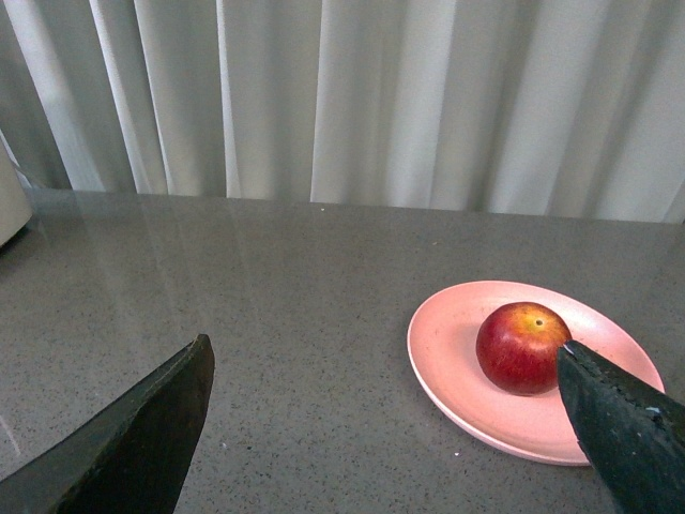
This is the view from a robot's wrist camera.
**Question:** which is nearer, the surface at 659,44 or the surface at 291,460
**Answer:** the surface at 291,460

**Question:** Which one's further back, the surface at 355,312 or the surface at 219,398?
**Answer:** the surface at 355,312

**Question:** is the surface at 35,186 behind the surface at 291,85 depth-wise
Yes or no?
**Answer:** yes

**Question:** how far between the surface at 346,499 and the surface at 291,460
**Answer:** 2.1 inches

